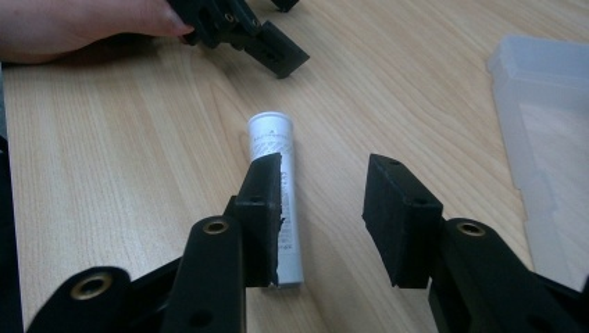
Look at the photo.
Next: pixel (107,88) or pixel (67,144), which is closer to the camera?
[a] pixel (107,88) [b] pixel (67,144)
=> b
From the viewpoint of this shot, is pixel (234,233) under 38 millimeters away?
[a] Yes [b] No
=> b
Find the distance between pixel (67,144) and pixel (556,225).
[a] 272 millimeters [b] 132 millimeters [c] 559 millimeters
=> a
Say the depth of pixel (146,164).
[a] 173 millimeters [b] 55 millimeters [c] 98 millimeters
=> a
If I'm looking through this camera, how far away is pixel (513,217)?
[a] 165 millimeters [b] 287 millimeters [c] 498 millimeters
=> a
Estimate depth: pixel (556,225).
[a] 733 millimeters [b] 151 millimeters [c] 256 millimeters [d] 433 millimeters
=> b
